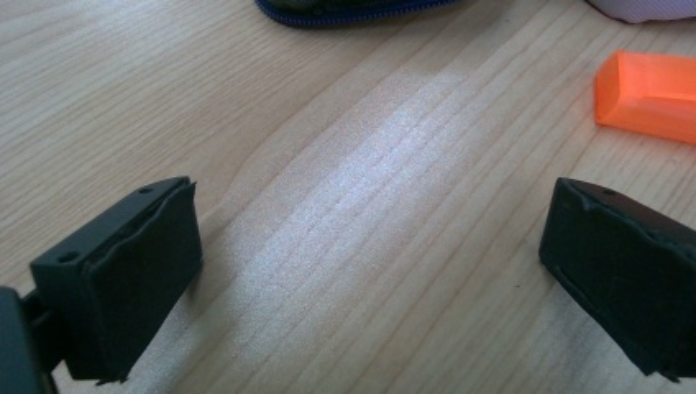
please estimate depth for the surface at (35, 64)
[cm] 12.1 centimetres or so.
which is deeper the surface at (604, 266) or the orange marker @ (652, 94) Farther: the orange marker @ (652, 94)
Is the surface at (435, 343) nearer to the point the photo was taken from than the surface at (214, 107)? Return a boolean. True
What's the depth of the surface at (36, 150) in this frame in cm? The camera is 10.9 centimetres from the surface at (36, 150).
The surface at (166, 340) further away than the surface at (506, 15)? Return a boolean. False
How far do you reckon the surface at (506, 15) is from the orange marker @ (652, 94) in cm? 5.7 centimetres
